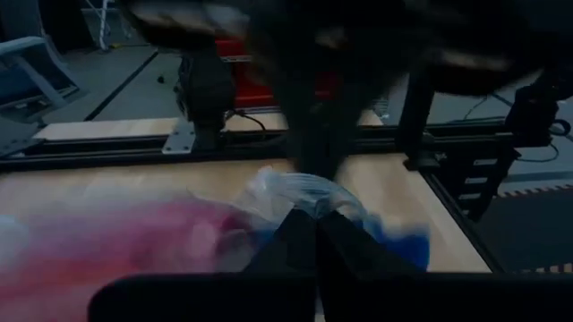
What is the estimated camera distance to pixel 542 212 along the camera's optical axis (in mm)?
1297

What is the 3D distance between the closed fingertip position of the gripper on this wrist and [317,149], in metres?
0.03

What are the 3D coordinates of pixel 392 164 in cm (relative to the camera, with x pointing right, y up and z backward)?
(18.2, -0.1, -50.5)

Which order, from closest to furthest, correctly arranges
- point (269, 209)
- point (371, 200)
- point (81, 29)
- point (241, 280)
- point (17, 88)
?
point (241, 280)
point (269, 209)
point (371, 200)
point (17, 88)
point (81, 29)

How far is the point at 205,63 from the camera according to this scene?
0.44m

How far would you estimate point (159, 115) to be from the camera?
2.31 metres

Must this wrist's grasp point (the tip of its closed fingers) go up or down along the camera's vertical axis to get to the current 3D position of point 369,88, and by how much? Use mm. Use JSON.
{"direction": "up", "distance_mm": 50}

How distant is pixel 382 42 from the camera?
0.375ft

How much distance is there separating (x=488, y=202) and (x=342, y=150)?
61.2 centimetres

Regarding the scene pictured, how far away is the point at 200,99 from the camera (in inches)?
17.53

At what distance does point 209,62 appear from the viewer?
0.44 m

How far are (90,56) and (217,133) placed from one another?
4.15 m

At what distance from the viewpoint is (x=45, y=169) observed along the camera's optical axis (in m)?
0.50

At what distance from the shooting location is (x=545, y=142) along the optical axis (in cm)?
54.3

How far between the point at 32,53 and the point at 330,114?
75.48 inches

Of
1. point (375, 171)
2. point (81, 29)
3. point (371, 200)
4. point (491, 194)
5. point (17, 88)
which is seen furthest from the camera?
point (81, 29)

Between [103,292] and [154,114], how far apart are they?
257.1 cm

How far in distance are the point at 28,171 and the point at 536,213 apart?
177.5cm

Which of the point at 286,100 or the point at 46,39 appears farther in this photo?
the point at 46,39

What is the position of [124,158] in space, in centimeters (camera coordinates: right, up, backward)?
(-28.5, 0.8, -50.2)

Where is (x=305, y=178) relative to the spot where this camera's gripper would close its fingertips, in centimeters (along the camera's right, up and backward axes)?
(-0.3, 1.3, -0.7)

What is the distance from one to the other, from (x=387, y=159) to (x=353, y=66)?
427mm

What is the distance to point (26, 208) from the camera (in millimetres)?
423

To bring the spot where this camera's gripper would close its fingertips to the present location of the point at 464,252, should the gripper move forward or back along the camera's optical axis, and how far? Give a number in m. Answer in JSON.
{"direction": "forward", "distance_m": 0.248}

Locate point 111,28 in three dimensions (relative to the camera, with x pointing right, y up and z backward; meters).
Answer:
(-2.334, 1.787, -3.784)

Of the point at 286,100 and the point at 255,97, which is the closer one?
the point at 286,100
